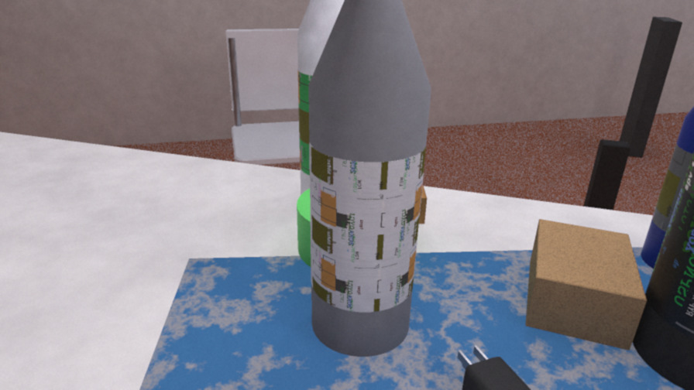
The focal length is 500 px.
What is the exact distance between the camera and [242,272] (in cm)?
44.8

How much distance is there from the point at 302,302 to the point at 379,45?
226mm

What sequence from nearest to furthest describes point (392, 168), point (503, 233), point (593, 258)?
point (392, 168) → point (593, 258) → point (503, 233)

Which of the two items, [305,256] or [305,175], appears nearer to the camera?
[305,256]

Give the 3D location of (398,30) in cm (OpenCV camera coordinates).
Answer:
(2.9, -9.2, 28.0)

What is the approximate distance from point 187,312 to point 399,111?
0.240m

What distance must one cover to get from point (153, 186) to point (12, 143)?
292mm

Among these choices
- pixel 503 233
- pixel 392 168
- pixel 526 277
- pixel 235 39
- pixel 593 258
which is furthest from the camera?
pixel 235 39

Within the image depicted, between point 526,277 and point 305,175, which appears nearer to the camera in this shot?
point 526,277

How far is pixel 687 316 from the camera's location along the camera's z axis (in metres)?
0.322

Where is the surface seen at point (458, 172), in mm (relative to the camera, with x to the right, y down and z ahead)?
(643, -128, 2889)

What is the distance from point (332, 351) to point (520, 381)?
0.424 ft

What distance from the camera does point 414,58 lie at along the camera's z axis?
28.8 cm

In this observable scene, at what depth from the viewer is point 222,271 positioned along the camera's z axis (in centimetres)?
44.9

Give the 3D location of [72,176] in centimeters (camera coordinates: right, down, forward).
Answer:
(-34.7, -2.3, 63.0)

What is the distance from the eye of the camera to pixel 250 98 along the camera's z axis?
6.865 ft

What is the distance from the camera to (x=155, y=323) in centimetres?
38.6

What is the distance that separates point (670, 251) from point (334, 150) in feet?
0.769

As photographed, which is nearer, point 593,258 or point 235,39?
point 593,258

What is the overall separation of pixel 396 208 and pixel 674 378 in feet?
0.740

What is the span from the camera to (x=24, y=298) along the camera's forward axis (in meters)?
0.410

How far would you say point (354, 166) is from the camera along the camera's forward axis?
29.5 centimetres

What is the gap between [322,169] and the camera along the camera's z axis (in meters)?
0.308
